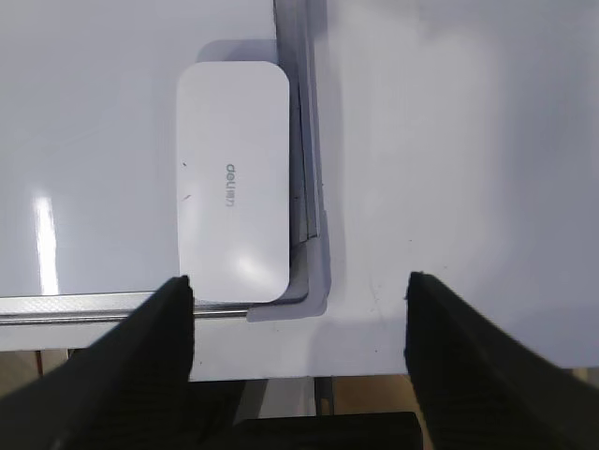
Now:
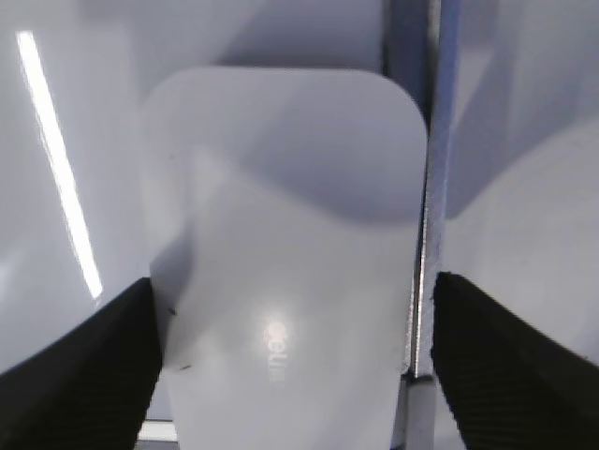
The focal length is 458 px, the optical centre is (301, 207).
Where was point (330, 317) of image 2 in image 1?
[252, 169]
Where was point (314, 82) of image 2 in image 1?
[242, 67]
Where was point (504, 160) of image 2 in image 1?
[341, 128]
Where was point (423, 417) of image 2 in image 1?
[316, 275]
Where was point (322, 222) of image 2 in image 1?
[247, 122]
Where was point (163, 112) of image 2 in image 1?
[185, 80]
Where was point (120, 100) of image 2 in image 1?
[164, 98]
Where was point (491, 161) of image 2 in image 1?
[336, 128]
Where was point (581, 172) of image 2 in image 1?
[378, 132]
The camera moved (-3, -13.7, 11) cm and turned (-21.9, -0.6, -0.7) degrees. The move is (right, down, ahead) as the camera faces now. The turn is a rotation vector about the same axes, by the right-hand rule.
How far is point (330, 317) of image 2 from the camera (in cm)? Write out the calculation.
Same point in image 1: (252, 169)
Lens distortion: small
With the camera's turn undone = (252, 169) rotated by (21.9, 0.6, 0.7) degrees = (253, -23)
Shift in y = -23 - 317 = -340 px
Pixels from centre = -23 - 207 = -230 px
Depth = (focal length * move down - pixels from centre * move ahead) / shift = (458 * (-13.7) - (-230) * 11) / (-340) = (-6274.6 - (-2530)) / (-340) = -3744.6 / (-340) = 11.0 cm
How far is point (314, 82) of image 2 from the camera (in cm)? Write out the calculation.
Same point in image 1: (242, 67)
Lens distortion: small
With the camera's turn undone = (242, 67) rotated by (21.9, 0.6, 0.7) degrees = (237, -163)
Shift in y = -163 - 82 = -245 px
Pixels from centre = -163 - 207 = -370 px
Depth = (focal length * move down - pixels from centre * move ahead) / shift = (458 * (-13.7) - (-370) * 11) / (-245) = (-6274.6 - (-4070)) / (-245) = -2204.6 / (-245) = 9.0 cm
